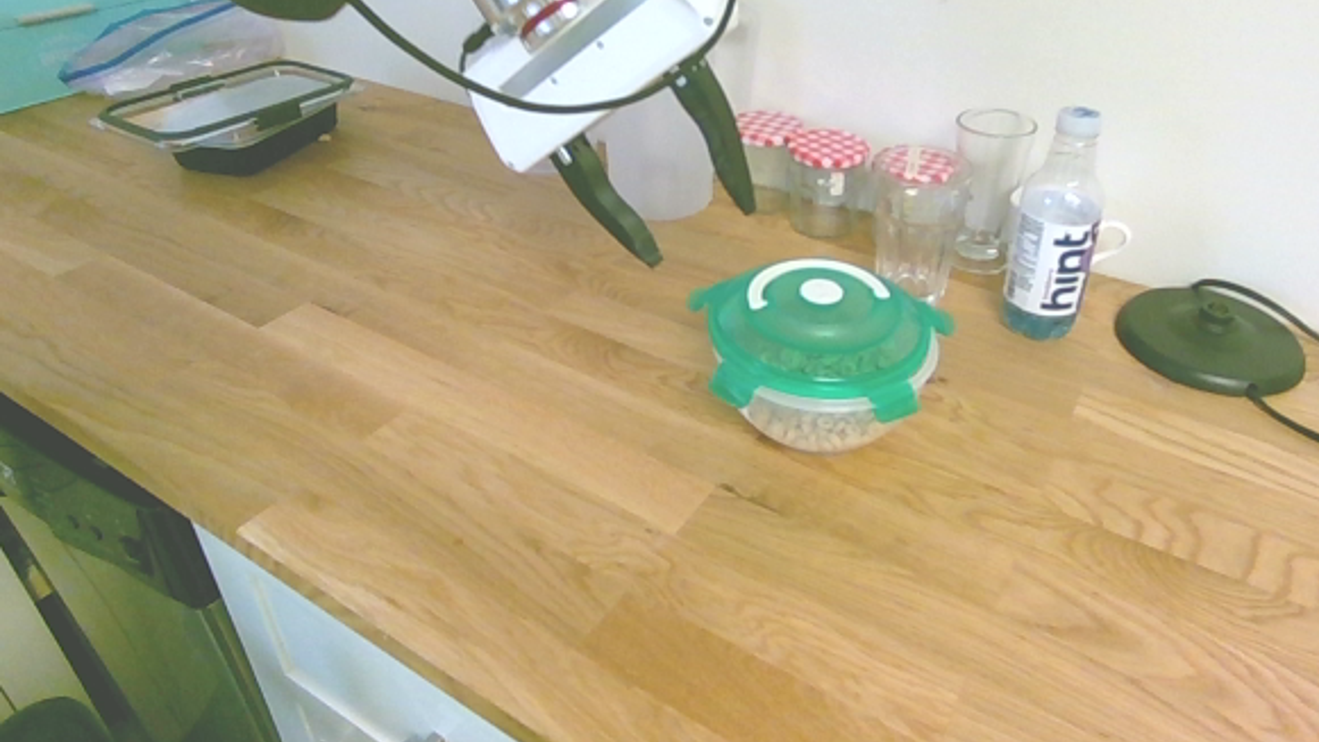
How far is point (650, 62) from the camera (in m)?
0.521
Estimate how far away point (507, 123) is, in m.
0.589
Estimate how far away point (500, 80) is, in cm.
58.1
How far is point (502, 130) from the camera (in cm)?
59.3
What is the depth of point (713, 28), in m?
0.500
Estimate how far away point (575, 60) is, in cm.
54.5
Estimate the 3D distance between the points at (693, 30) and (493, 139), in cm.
17.8
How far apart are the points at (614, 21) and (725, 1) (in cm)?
6.7
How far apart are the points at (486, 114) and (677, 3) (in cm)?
17.1
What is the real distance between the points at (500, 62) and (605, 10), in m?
0.090
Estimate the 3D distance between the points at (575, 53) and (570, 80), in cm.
1.8
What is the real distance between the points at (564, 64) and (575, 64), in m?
0.009
